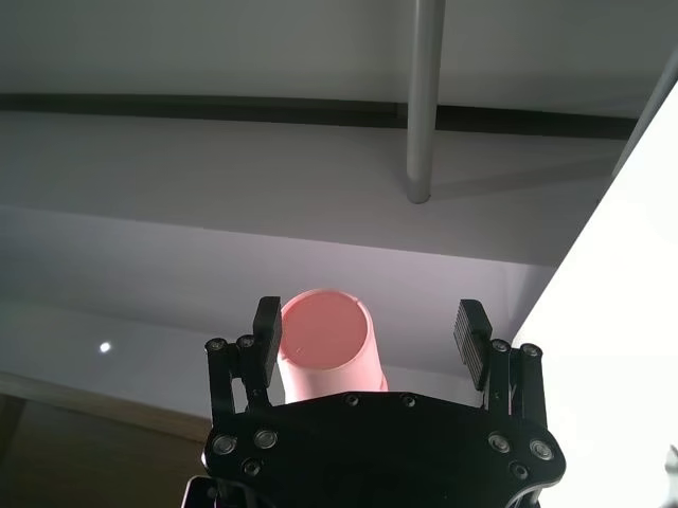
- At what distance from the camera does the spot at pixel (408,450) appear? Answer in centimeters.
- 10.1 centimeters
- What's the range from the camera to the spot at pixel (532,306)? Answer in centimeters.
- 80.8 centimeters
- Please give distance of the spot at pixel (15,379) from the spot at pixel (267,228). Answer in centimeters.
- 103.7 centimeters
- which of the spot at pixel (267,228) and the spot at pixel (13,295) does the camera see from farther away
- The spot at pixel (13,295)
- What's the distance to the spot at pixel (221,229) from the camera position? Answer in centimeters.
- 84.2 centimeters
